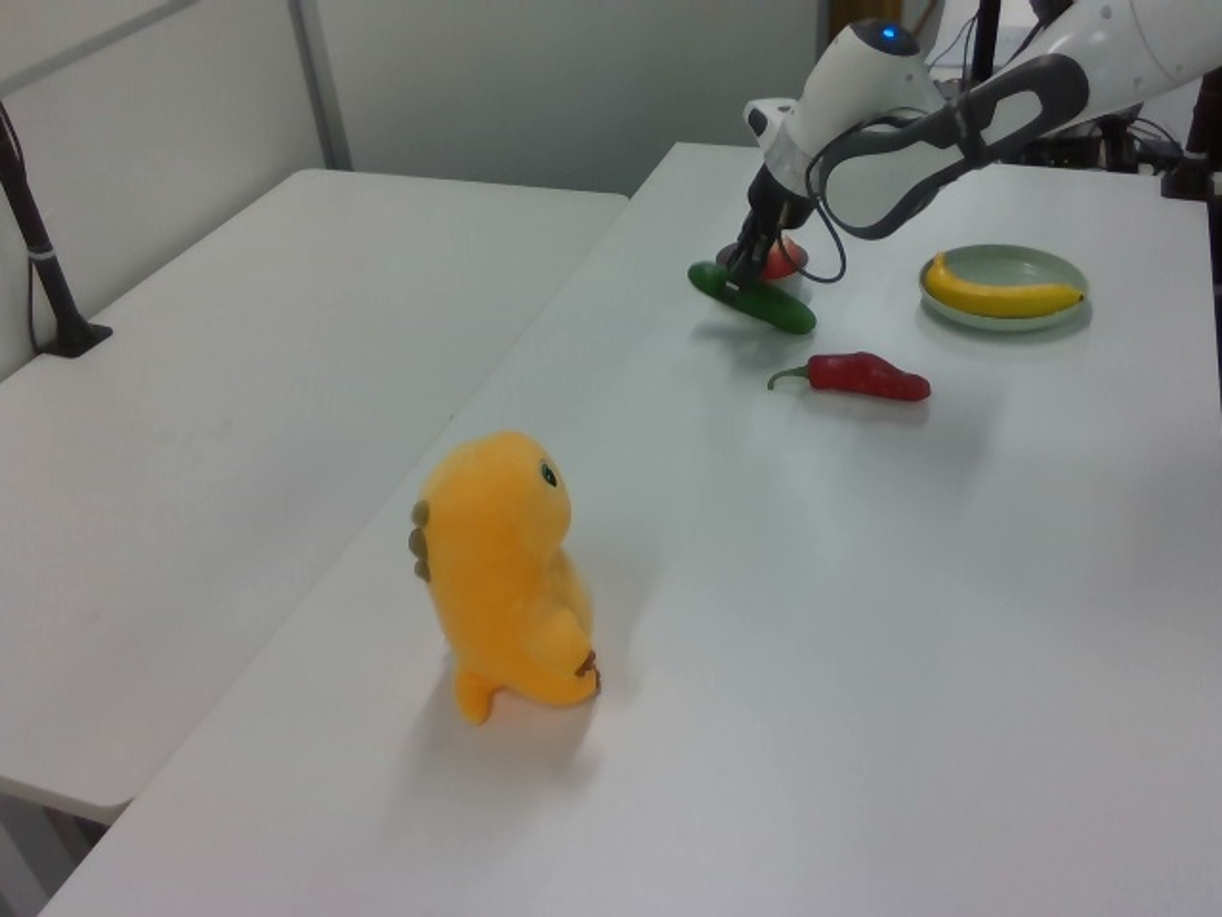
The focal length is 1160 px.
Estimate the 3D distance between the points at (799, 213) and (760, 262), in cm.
6.7
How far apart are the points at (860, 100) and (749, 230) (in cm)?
21.7
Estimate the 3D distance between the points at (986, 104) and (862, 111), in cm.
16.8
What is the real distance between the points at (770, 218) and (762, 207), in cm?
1.5
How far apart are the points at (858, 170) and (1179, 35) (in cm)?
27.8
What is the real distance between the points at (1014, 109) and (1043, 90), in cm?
2.7
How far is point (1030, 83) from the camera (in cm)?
97.3
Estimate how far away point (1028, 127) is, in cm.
99.0
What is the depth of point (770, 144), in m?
1.230
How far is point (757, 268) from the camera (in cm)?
128.9
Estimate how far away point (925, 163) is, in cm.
104.4
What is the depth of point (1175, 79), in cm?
95.6
